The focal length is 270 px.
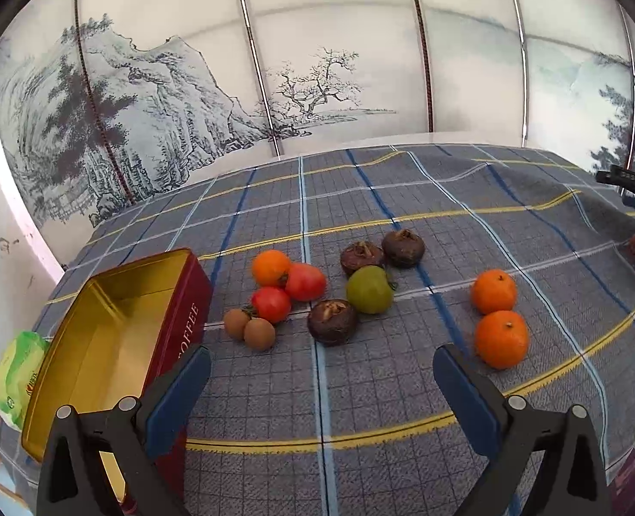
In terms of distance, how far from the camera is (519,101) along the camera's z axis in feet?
2.193

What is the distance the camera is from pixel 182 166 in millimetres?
687

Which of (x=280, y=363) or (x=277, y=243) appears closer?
(x=280, y=363)

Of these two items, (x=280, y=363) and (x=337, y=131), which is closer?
(x=280, y=363)

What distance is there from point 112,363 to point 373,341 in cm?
26.0

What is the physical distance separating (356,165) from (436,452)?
1.500ft

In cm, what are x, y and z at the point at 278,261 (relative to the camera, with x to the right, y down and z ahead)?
(-3.3, 0.3, 22.9)

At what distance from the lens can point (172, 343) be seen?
0.163m

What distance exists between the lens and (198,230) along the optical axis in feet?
1.242

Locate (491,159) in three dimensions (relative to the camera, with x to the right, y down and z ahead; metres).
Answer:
(0.358, -0.209, 0.439)

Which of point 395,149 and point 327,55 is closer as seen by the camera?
point 395,149

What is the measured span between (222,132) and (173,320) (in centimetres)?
65.9

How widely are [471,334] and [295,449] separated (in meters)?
0.146

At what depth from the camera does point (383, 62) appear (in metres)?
0.599

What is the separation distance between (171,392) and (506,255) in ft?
0.953

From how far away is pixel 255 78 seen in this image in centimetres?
60.0

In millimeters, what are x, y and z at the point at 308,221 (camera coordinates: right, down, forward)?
(-12, -46, 334)

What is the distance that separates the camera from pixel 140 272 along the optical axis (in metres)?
0.252

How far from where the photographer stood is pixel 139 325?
236 mm

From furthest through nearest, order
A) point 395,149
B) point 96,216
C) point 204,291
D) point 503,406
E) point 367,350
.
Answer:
point 96,216 → point 395,149 → point 204,291 → point 367,350 → point 503,406

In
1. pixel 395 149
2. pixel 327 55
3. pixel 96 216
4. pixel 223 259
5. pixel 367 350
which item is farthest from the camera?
pixel 96 216

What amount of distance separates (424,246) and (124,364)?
315 mm

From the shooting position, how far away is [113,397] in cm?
16.5
